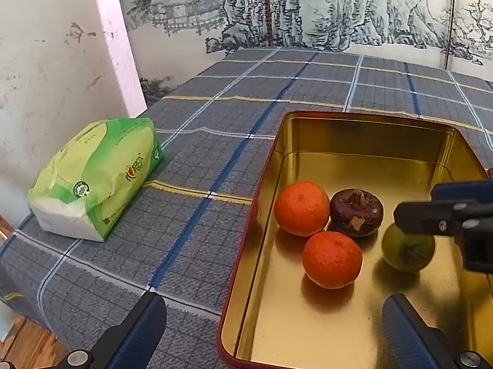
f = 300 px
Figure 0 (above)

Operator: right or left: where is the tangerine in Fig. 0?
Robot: right
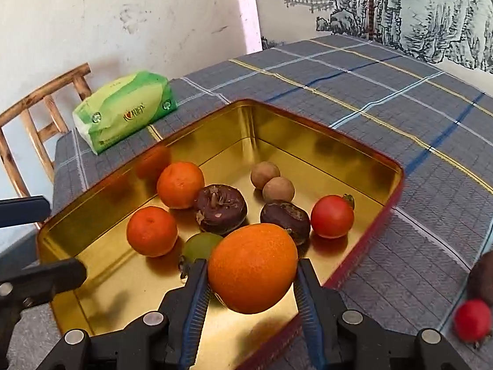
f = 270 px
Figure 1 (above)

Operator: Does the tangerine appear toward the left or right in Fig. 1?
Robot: left
